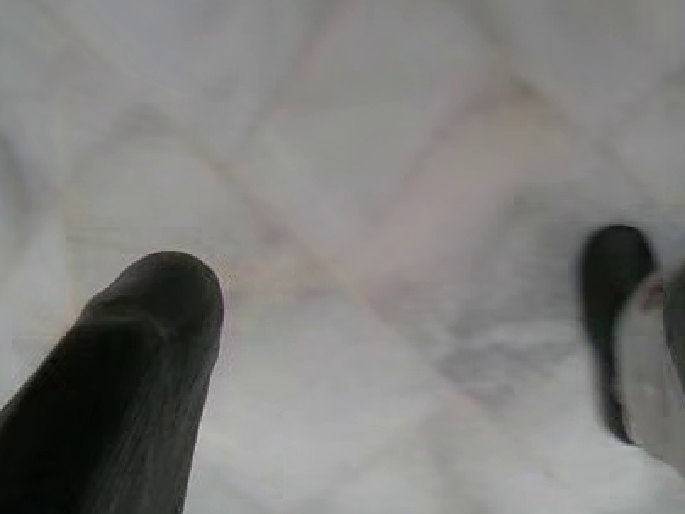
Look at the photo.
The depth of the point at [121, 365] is 7.3 centimeters.
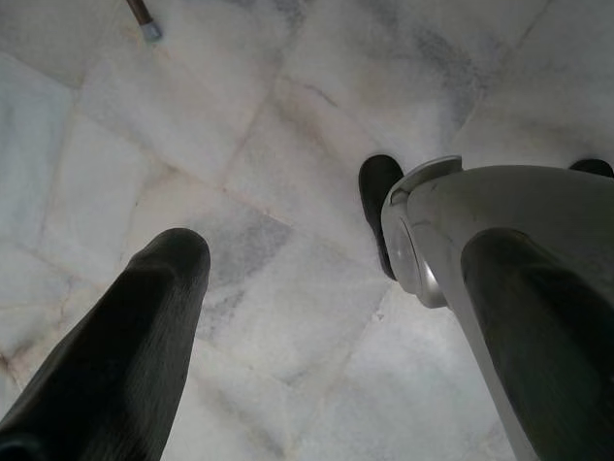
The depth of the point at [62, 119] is 61.1 centimeters.
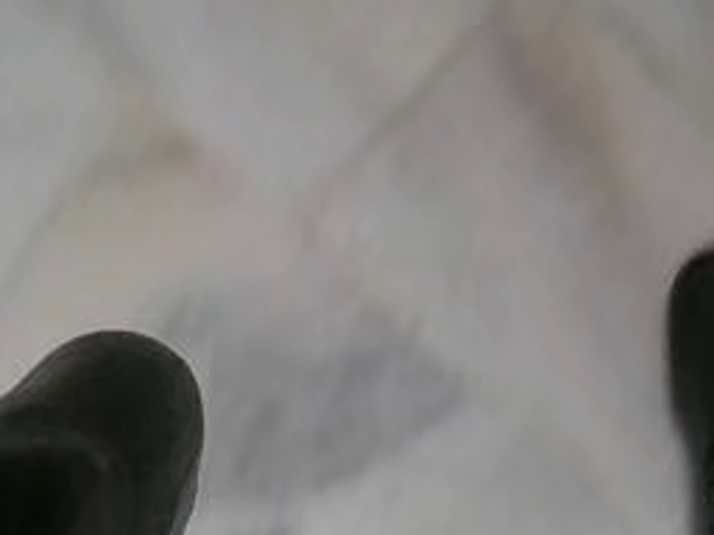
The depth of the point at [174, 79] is 64.5 centimeters.
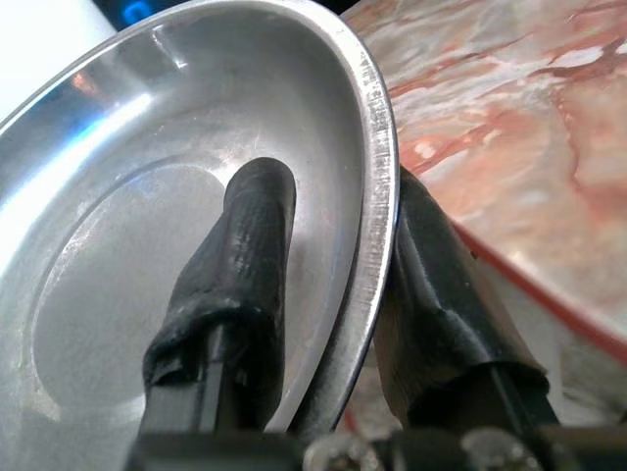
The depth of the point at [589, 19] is 26.6 centimeters.
